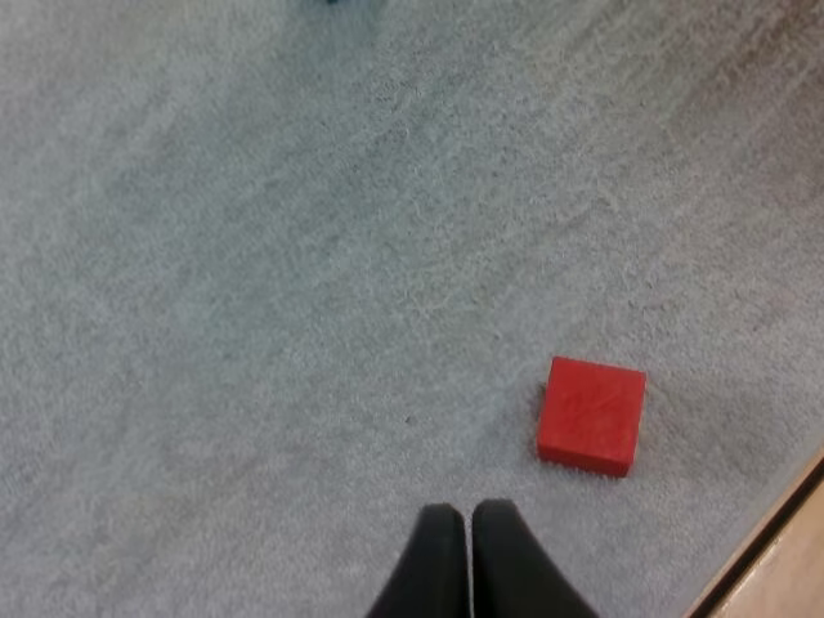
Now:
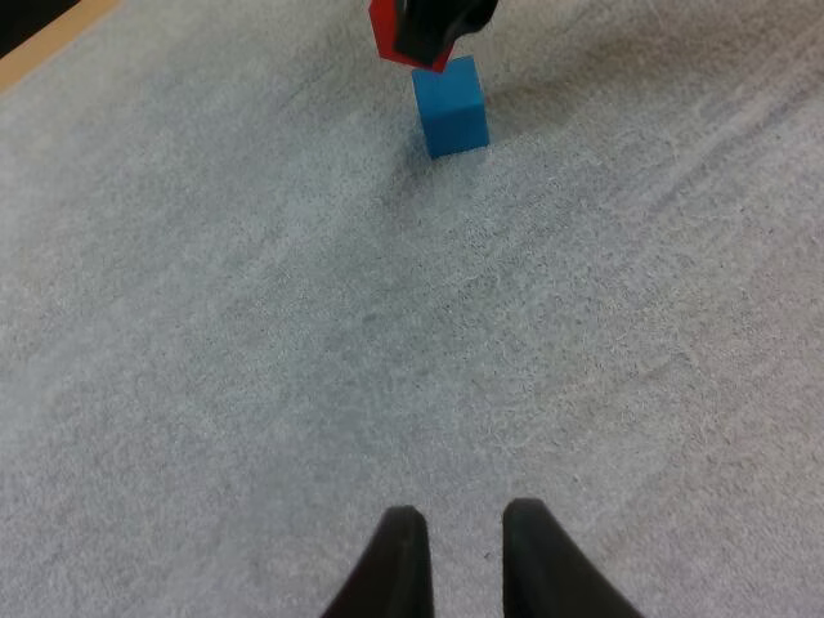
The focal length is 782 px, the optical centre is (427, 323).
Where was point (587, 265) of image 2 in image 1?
[502, 113]
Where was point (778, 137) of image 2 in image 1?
out of view
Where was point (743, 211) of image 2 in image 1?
[663, 45]
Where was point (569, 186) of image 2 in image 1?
[480, 27]
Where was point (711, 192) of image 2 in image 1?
[629, 26]
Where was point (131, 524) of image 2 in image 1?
[29, 419]
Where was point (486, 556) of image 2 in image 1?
[407, 420]
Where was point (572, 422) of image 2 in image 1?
[491, 279]
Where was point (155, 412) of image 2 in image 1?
[43, 300]
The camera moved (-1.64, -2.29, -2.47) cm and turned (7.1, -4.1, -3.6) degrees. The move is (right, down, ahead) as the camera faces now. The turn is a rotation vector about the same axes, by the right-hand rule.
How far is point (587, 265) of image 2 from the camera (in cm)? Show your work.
Same point in image 1: (502, 113)
Lens distortion: small
With the camera's turn undone = (502, 113) rotated by (-7.1, 4.1, 3.6) degrees = (566, 219)
Disparity in y = 219 − 265 = -46 px
Pixels from centre = 219 − 323 = -104 px
Depth = (focal length × move down − pixels from centre × move ahead) ÷ disparity = (782 × (-2.29) − (-104) × (-2.47)) ÷ (-46) = (-1790.78 − 256.88) ÷ (-46) = -2047.66 ÷ (-46) = 44.5 cm
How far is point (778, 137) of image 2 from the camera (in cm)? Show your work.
Same point in image 1: out of view, so can't triangulate
Estimated depth ≈ 46.2 cm
